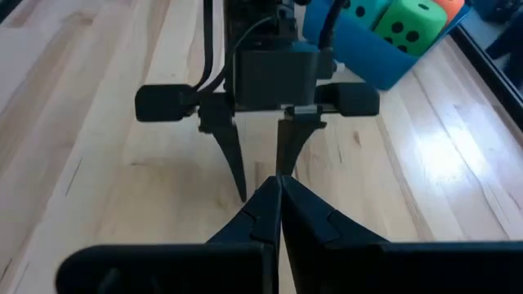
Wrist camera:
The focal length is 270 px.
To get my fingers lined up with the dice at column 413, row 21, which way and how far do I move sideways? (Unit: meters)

About 0.205 m to the right.

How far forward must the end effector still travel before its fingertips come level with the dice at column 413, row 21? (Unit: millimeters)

Around 315 mm forward.

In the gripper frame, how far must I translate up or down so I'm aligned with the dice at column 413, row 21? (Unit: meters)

It's 0.089 m up.

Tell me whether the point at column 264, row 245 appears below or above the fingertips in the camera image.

In the camera image, the point at column 264, row 245 is below the fingertips.

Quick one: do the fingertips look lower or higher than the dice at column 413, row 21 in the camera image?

The fingertips are lower in the camera image.

